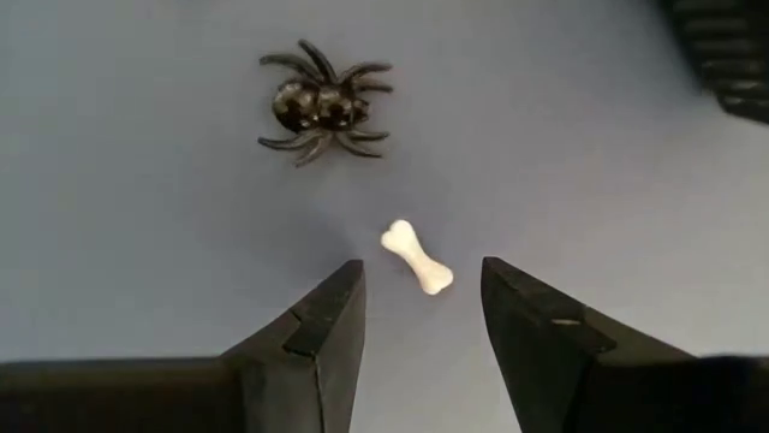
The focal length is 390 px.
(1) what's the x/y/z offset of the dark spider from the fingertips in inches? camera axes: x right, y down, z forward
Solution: (-1.0, -1.8, -0.6)
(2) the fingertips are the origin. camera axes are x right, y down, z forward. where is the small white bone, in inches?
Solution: (-0.2, -0.5, 0.0)
